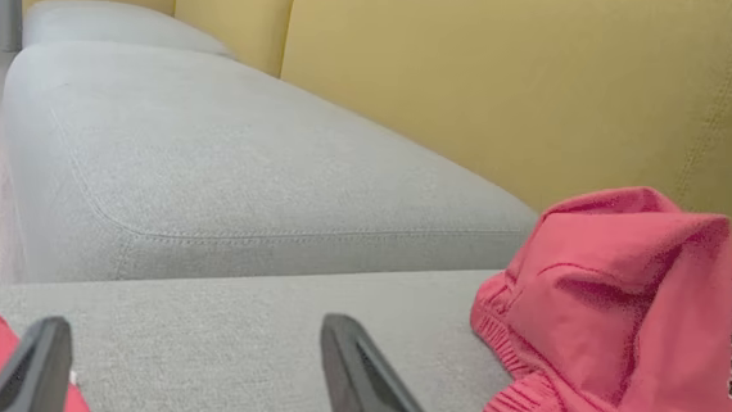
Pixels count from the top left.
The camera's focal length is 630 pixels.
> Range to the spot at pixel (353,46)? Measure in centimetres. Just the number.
134.7
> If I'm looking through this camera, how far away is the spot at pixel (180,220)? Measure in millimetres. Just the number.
559
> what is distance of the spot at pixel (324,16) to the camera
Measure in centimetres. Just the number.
147.1
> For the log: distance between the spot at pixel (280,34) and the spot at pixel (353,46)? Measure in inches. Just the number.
16.3
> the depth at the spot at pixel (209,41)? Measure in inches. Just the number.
73.6
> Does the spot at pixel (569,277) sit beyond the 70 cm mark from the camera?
no
